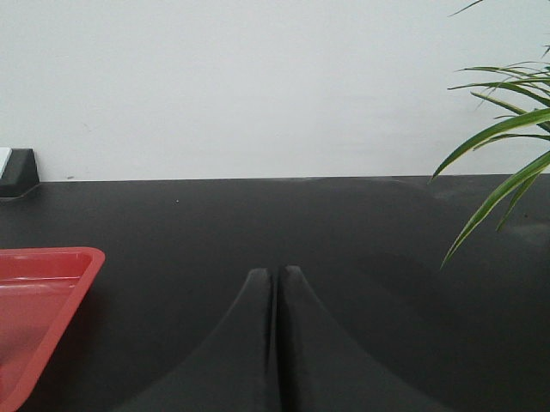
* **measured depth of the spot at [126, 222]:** 66 cm.
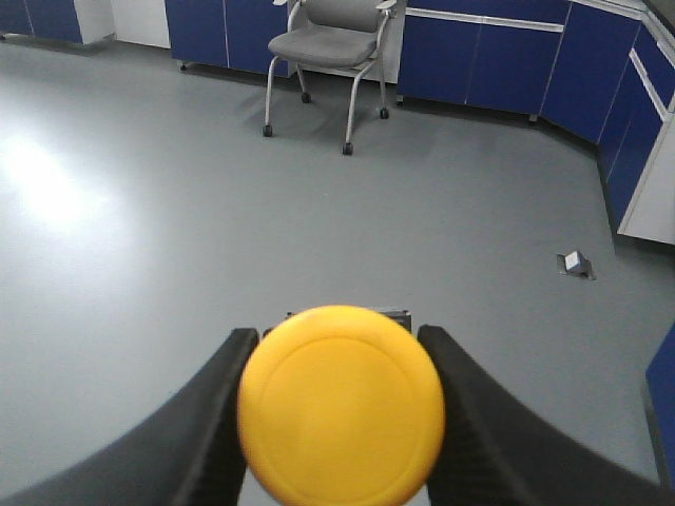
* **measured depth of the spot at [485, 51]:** 274 cm.
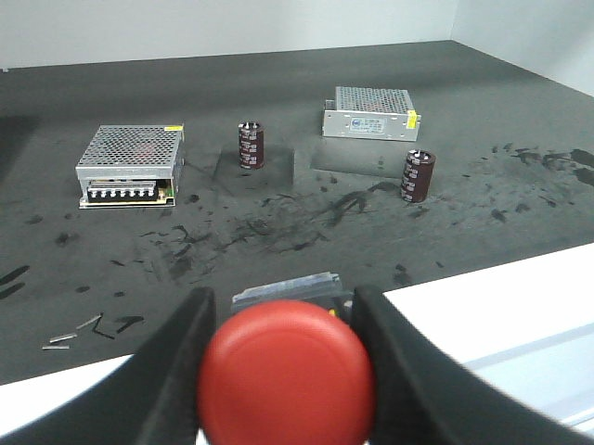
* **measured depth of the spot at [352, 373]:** 9 cm.
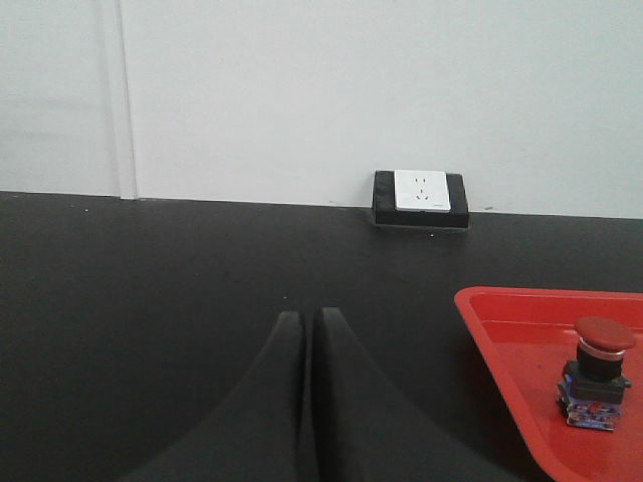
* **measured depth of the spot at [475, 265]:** 65 cm.
